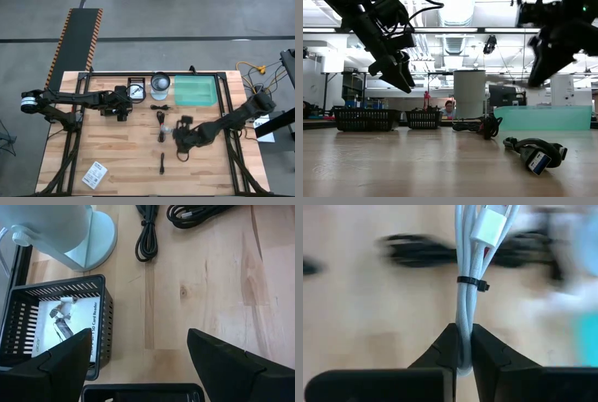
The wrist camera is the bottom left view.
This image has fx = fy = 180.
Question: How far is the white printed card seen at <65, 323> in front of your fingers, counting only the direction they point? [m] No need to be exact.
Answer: 0.12m from the fingertips.

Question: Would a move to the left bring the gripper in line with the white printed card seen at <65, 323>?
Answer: Yes

